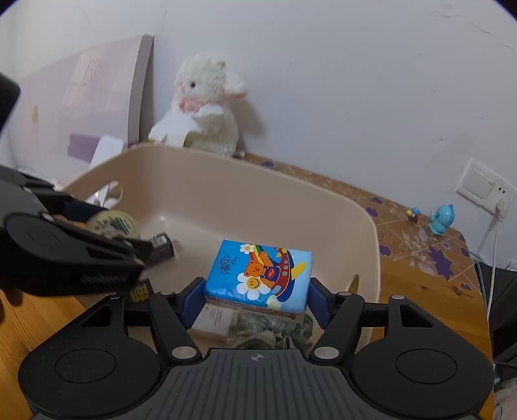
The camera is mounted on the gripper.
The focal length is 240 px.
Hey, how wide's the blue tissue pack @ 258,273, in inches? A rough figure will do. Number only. 2
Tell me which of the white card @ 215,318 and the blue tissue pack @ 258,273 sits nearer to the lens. blue tissue pack
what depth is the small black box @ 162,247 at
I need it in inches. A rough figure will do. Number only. 11
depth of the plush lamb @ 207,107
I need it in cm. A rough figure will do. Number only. 41
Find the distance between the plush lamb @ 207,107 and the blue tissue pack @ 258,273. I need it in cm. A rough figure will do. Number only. 38
